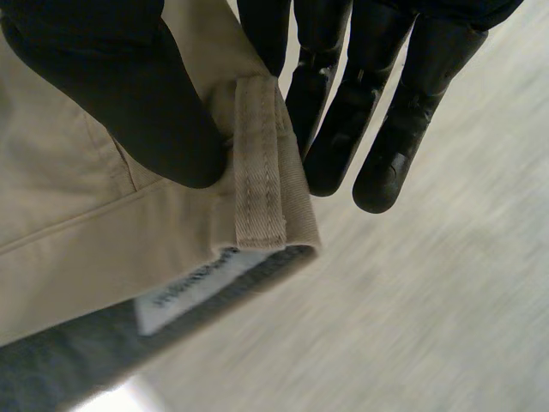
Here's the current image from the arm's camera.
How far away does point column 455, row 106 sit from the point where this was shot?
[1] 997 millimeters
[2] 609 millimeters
[2]
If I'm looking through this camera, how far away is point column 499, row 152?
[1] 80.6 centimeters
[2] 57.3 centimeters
[2]
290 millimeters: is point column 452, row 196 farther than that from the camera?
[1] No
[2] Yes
[2]
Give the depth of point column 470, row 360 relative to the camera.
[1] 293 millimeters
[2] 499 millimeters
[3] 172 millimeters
[2]
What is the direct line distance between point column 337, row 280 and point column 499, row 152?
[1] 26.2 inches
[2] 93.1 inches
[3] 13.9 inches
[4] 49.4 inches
[3]
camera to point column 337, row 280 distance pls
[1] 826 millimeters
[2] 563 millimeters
[2]
